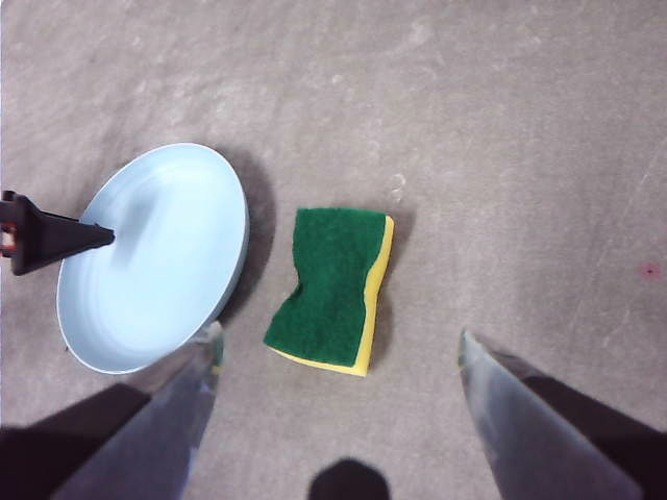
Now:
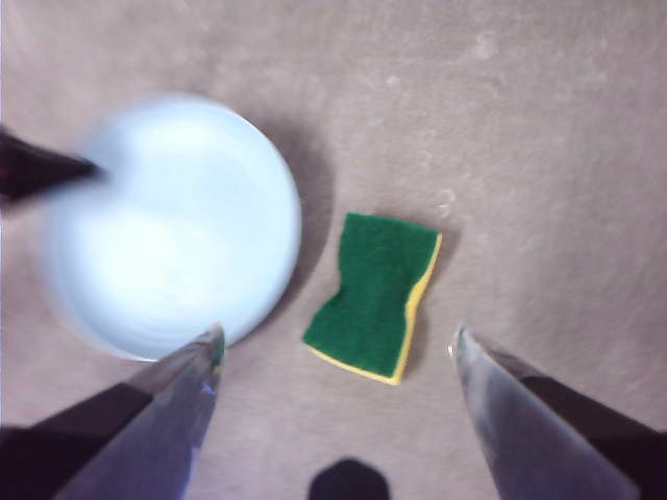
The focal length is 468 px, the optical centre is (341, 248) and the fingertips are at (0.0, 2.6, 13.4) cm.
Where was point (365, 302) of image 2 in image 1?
[321, 293]
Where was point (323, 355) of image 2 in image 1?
[284, 353]
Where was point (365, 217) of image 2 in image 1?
[314, 209]
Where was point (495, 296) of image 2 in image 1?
[455, 272]
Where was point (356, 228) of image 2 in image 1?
[307, 222]
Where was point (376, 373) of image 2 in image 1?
[338, 364]
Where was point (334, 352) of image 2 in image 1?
[294, 348]
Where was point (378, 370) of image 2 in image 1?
[339, 360]
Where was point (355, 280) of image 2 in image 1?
[310, 273]
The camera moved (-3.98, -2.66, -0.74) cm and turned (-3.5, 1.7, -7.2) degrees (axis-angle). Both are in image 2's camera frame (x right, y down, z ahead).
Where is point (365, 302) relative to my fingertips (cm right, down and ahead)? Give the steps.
Match in image 1: (321, 293)
Lens distortion: small
Without the rotation = (321, 293) rotated by (3.5, -1.7, 7.2) degrees = (304, 261)
Shift in x = 304 - 365 = -61 px
Pixels from centre = 304 - 341 = -37 px
Depth = (focal length × move right - pixels from centre × move ahead) / shift = (468 × (-3.98) - (-37) × (-0.74)) / (-61) = (-1862.64 - 27.38) / (-61) = -1890.02 / (-61) = 31.0 cm
Right of the camera = (x - centre x) × depth / focal length = (365 - 341) × 31.0 / 468 = 1.6 cm
Down from the camera = (y - centre y) × depth / focal length = (302 - 248) × 31.0 / 468 = 3.6 cm
From the fingertips = (right, down, depth) - fingertips = (1.6, 3.6, 31.0) - (0.0, 2.6, 13.4) = (1.6, 1.0, 17.6) cm
Between the fingers? no
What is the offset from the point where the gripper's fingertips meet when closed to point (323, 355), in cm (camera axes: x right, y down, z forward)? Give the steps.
Match in image 1: (284, 353)
Lens distortion: small
Without the rotation = (284, 353) rotated by (3.5, -1.7, 7.2) degrees = (260, 315)
Shift in x = 260 - 323 = -63 px
Pixels from centre = 260 - 341 = -81 px
Depth = (focal length × move right - pixels from centre × move ahead) / shift = (468 × (-3.98) - (-81) × (-0.74)) / (-63) = (-1862.64 - 59.94) / (-63) = -1922.58 / (-63) = 30.5 cm
Right of the camera = (x - centre x) × depth / focal length = (323 - 341) × 30.5 / 468 = -1.2 cm
Down from the camera = (y - centre y) × depth / focal length = (355 - 248) × 30.5 / 468 = 7.0 cm
From the fingertips = (right, down, depth) - fingertips = (-1.2, 7.0, 30.5) - (0.0, 2.6, 13.4) = (-1.2, 4.4, 17.1) cm
Between the fingers? no
